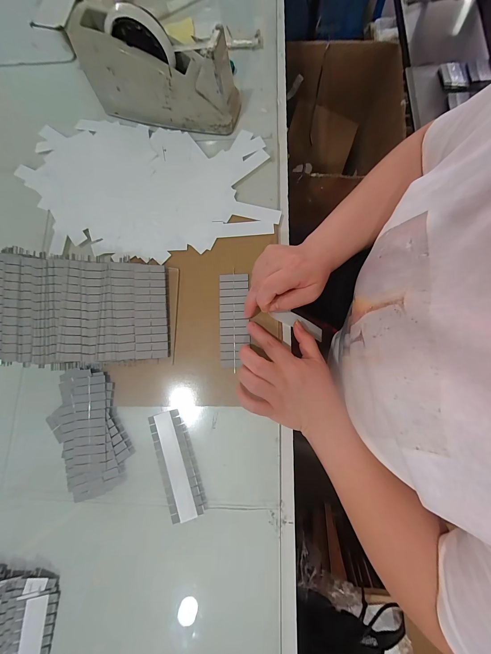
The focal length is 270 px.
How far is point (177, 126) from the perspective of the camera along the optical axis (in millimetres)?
415

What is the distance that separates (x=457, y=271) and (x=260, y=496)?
1.018 ft

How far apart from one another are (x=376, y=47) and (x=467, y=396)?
99.7cm

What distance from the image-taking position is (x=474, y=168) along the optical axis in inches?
8.28

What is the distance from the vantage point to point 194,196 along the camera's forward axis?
386 millimetres

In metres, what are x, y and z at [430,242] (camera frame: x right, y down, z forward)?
(0.163, -0.075, 0.234)

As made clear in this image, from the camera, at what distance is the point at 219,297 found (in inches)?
14.22

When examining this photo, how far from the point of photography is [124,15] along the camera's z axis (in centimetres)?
31.8

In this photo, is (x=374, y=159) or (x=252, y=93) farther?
(x=374, y=159)

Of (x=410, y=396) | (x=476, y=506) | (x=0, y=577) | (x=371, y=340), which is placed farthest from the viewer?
(x=0, y=577)

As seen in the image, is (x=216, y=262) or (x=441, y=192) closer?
(x=441, y=192)

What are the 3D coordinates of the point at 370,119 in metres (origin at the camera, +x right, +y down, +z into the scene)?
(0.421, -0.697, 0.894)

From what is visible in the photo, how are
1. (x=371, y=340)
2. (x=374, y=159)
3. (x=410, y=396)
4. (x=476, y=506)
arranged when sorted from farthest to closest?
(x=374, y=159)
(x=371, y=340)
(x=410, y=396)
(x=476, y=506)

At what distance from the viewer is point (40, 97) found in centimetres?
52.4

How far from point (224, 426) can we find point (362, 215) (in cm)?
32.2

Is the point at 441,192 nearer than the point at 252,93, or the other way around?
the point at 441,192

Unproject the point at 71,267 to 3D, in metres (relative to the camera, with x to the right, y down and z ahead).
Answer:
(-0.219, -0.074, 0.334)

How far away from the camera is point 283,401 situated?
0.999ft

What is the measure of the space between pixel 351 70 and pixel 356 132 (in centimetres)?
19.7

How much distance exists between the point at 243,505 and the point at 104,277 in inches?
12.96

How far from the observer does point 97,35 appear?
1.118 ft

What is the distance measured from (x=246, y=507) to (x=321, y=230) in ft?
1.177

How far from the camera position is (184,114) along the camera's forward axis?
39.8 cm
